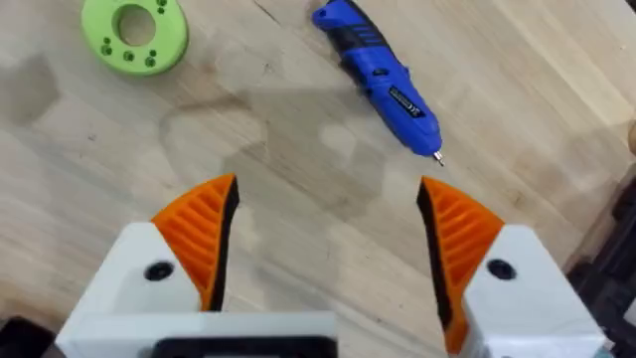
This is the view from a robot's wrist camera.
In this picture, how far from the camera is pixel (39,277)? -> 37.5 cm.
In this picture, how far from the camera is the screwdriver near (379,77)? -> 34.3 cm.
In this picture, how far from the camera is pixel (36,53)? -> 32.3 cm.
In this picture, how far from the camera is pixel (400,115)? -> 35.3 cm.
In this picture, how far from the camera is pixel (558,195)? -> 51.4 cm.
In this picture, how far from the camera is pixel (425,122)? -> 35.5 cm.
